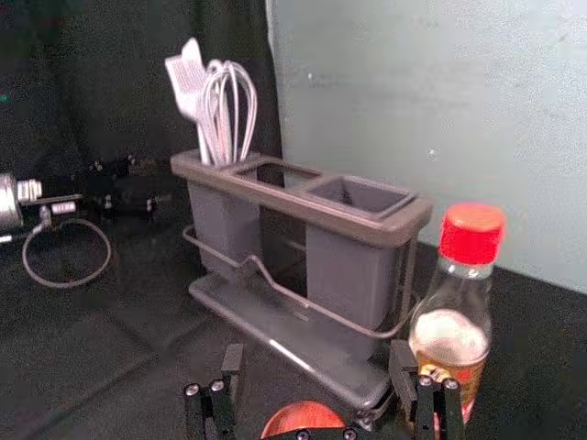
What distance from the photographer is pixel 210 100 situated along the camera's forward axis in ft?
1.037

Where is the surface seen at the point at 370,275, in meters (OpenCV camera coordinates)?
(0.050, 0.036, 0.236)

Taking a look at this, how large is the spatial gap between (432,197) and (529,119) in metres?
0.235

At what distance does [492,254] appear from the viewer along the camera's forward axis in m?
0.191

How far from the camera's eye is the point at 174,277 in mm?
438

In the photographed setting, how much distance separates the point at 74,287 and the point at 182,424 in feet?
0.798

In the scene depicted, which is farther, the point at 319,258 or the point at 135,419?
the point at 135,419

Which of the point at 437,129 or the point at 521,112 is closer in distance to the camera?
the point at 521,112

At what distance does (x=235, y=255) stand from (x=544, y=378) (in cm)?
29.0

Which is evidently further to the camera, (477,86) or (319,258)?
(477,86)

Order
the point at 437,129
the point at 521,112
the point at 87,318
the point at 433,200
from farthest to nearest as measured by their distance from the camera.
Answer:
the point at 433,200 > the point at 437,129 > the point at 521,112 > the point at 87,318

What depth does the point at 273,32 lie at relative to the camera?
896 mm

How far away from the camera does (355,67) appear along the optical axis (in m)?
0.790

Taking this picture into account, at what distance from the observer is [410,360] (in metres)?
0.146

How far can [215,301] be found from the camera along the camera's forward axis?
1.236ft

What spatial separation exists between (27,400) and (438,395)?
1.103 feet

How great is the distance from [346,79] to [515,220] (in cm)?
46.2

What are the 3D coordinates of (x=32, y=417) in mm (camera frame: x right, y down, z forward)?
(-209, 158, 288)

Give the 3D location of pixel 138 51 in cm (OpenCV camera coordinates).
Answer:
(-33.5, -36.8, 77.9)

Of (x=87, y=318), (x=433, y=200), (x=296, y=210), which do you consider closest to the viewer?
(x=296, y=210)

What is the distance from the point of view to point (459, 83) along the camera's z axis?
2.198 feet

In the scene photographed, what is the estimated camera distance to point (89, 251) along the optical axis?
1.639ft

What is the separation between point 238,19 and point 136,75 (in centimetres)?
27.3
